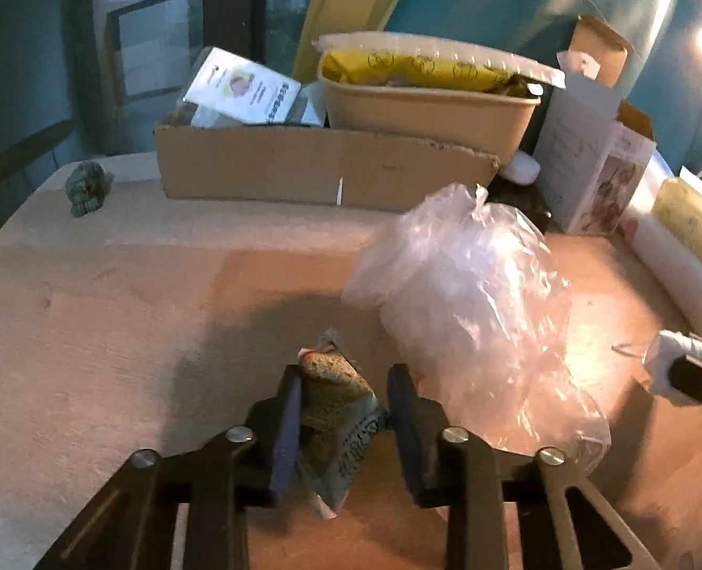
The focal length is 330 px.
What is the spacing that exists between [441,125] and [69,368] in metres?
0.27

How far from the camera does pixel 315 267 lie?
197 mm

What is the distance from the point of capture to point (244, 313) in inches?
6.60

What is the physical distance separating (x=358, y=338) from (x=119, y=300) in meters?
0.14

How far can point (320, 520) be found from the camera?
103 millimetres

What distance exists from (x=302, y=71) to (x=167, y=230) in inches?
6.95

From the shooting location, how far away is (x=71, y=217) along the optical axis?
0.21 m

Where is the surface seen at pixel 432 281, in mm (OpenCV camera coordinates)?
(29, -1, 115)

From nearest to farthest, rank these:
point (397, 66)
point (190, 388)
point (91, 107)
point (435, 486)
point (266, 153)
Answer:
point (435, 486) < point (190, 388) < point (397, 66) < point (266, 153) < point (91, 107)

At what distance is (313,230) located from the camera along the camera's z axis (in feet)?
0.73

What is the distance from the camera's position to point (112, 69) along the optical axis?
1.18 m

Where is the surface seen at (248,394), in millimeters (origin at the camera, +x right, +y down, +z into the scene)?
(-46, 49, 137)

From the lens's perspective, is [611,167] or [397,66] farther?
[611,167]

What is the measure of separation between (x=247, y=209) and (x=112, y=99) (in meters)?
2.00

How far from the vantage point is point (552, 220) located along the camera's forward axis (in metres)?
0.28

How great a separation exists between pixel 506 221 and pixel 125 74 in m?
2.14

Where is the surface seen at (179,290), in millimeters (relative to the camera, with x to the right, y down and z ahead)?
(-101, 3, 173)

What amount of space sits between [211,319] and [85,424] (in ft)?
0.30

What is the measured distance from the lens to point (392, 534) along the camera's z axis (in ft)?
0.33

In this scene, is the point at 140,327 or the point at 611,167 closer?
the point at 140,327

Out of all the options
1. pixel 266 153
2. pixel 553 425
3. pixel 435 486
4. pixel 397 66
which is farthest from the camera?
pixel 266 153

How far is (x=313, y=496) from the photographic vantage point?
0.323ft

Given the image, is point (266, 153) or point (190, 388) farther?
point (266, 153)
